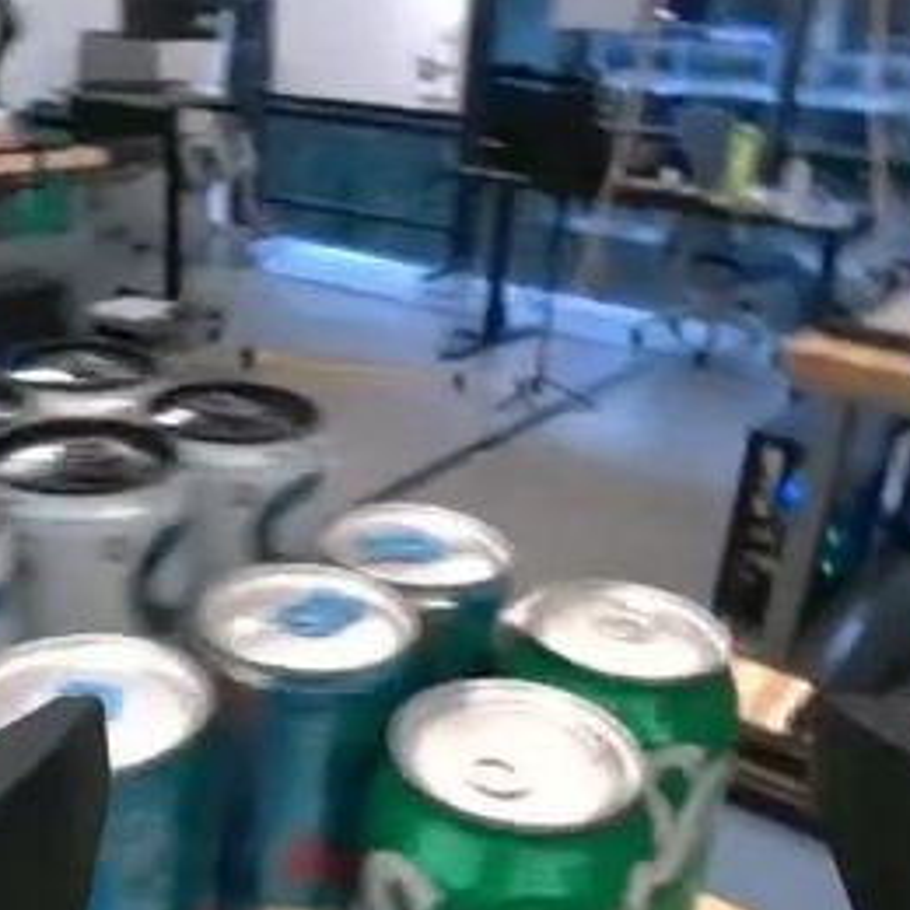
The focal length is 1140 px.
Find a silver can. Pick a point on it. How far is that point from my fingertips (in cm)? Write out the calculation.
Where the fingertips would meet: pixel (462, 748), depth ≈ 11.0 cm
Silver can: pixel (85, 474), depth ≈ 27.7 cm
Ahead = object depth − fingertip depth = 27.7 − 11.0 = 16.7 cm
Right of the fingertips ≈ -7.6 cm
Down from the fingertips ≈ -3.8 cm
Total distance = √(ahead² + right² + down²) = √(16.7² + (-7.6)² + (-3.8)²) = 18.7 cm
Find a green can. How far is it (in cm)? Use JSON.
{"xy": [505, 820], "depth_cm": 22.3}
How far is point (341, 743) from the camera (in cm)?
25.4
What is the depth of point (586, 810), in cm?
22.8
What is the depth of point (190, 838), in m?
0.23
